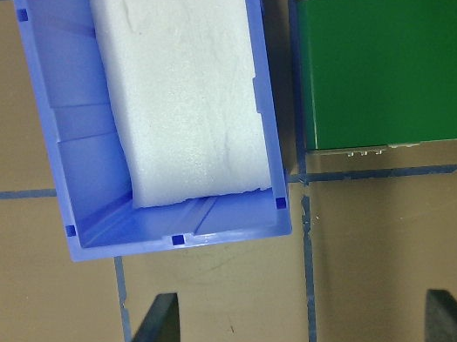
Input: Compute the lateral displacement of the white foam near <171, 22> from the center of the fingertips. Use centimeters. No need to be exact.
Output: 12 cm to the left or so.
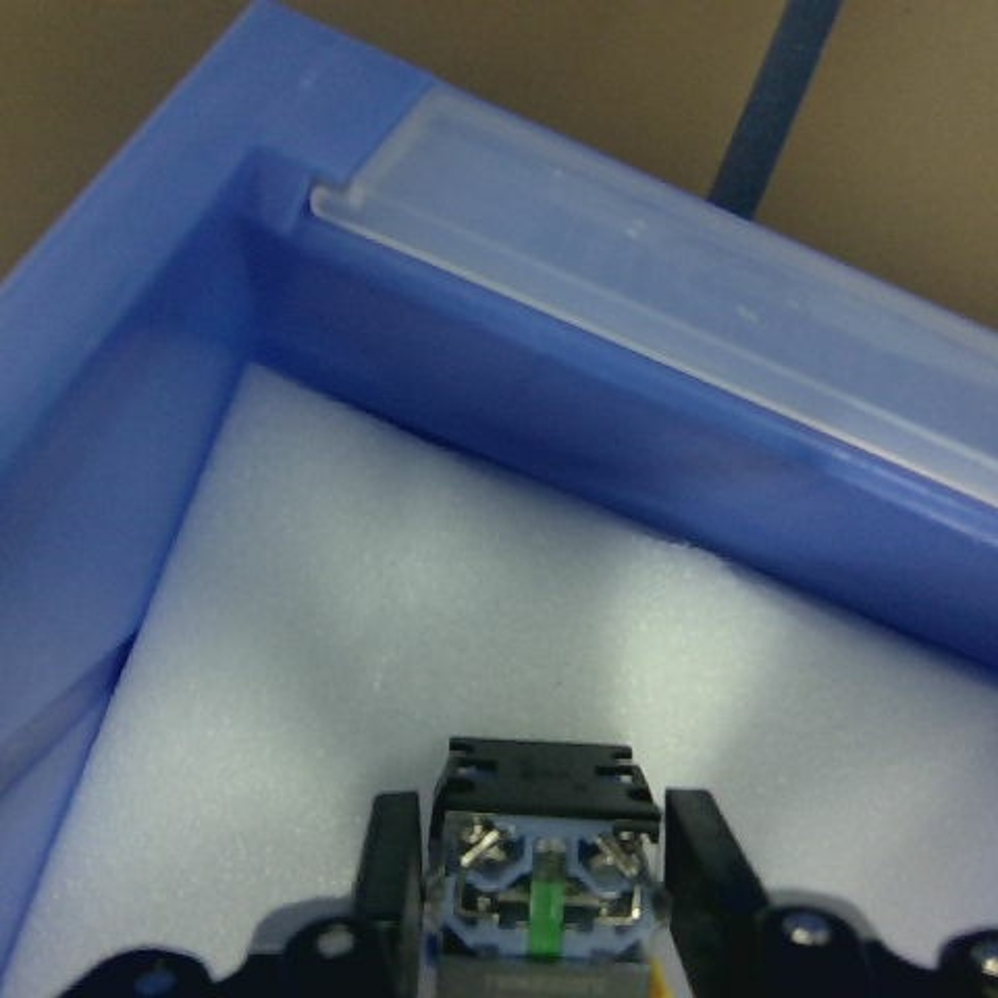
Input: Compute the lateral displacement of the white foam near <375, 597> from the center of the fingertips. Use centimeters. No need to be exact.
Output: 3 cm to the left or so.
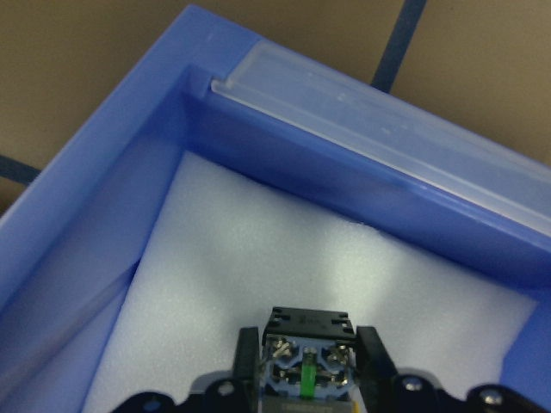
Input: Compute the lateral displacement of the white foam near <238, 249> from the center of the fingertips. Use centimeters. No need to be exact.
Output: 3 cm to the left or so.
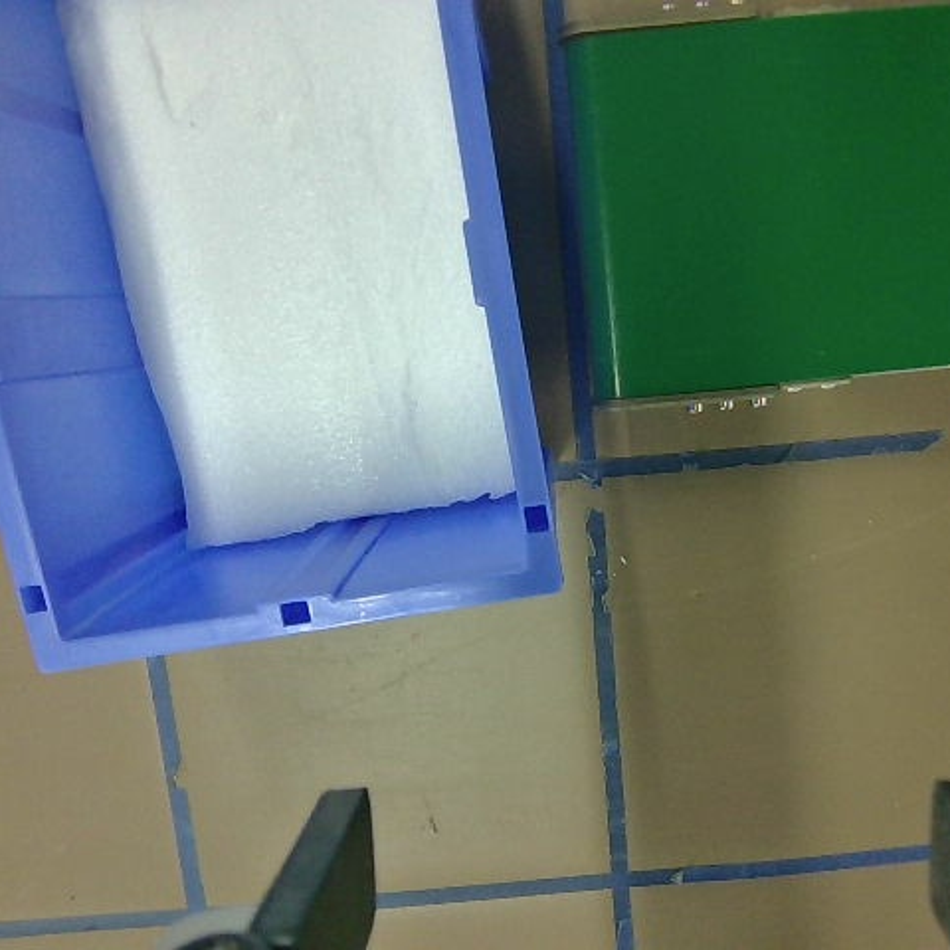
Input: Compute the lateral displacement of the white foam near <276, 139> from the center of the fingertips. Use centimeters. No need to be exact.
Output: 15 cm to the left or so.
